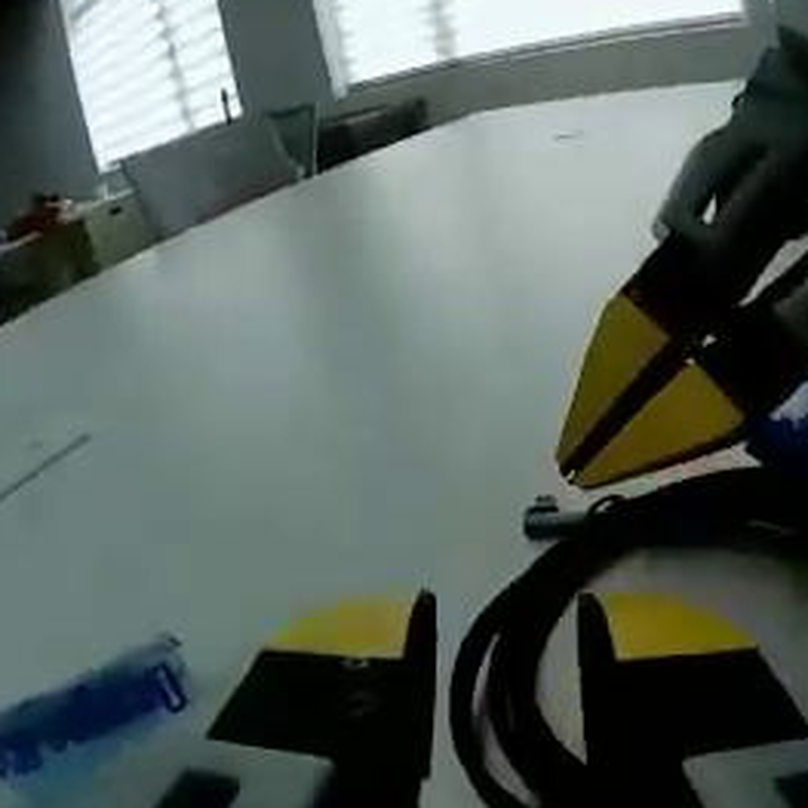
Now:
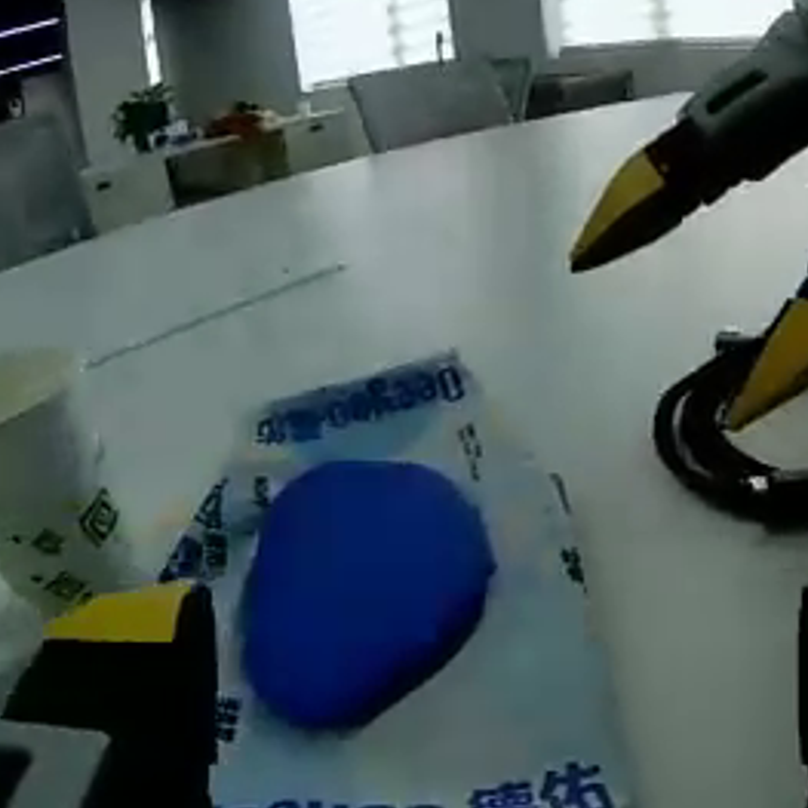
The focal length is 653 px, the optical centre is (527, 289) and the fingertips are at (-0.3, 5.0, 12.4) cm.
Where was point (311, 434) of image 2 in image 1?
[33, 762]
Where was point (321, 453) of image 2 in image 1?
[43, 792]
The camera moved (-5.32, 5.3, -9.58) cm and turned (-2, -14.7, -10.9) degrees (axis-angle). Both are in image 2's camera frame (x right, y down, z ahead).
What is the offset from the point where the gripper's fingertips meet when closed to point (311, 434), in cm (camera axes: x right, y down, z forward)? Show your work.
Same point in image 1: (33, 762)
Lens distortion: too large to triangulate
Estimated depth: about 25.1 cm
Right of the camera: about -8.8 cm
Down from the camera: about 5.9 cm
Offset = (right, down, depth) - fingertips = (-8.8, 5.9, 25.1) - (-0.3, 5.0, 12.4) = (-8.5, 0.9, 12.7) cm
Between the fingers? no
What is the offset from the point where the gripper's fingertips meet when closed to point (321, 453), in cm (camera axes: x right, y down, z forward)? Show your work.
Same point in image 1: (43, 792)
Lens distortion: too large to triangulate
Estimated depth: about 24.1 cm
Right of the camera: about -8.1 cm
Down from the camera: about 6.4 cm
Offset = (right, down, depth) - fingertips = (-8.1, 6.4, 24.1) - (-0.3, 5.0, 12.4) = (-7.8, 1.4, 11.7) cm
Between the fingers? no
